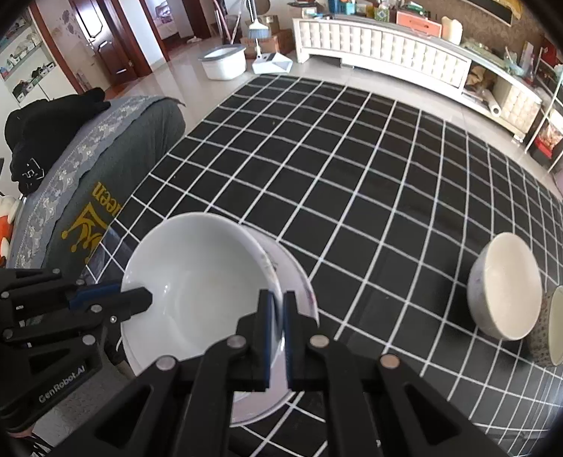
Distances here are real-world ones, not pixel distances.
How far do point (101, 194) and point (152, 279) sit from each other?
0.476 meters

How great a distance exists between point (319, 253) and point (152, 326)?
6.59 inches

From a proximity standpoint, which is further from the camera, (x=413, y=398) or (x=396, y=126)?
(x=396, y=126)

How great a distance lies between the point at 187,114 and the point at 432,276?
4.665 ft

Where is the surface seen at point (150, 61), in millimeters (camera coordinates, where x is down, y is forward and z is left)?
(-1957, 1787, 1484)

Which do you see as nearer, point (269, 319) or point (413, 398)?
point (413, 398)

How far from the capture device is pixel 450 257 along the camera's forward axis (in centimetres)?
20.6

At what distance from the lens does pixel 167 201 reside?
291 mm

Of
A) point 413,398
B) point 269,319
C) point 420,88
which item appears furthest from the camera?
point 420,88

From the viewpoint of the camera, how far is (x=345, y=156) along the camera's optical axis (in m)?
0.288

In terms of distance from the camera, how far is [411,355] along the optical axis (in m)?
0.168

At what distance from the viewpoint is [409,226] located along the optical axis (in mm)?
230

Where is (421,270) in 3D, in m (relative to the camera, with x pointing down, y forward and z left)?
(0.042, 0.206, -0.147)

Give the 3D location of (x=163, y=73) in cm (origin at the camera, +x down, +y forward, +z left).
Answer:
(-163.3, 175.0, 120.3)

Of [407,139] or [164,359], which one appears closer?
[164,359]

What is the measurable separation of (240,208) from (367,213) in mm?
147

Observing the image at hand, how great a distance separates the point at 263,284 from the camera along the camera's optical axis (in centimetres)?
13.2

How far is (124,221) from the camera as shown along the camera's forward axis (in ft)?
0.943

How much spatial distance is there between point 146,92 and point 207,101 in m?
1.013

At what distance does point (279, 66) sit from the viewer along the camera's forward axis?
1245 mm

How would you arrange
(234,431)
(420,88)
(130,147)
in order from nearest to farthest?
1. (234,431)
2. (130,147)
3. (420,88)

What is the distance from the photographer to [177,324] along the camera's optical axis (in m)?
0.141

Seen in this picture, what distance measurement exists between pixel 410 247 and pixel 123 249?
0.362m
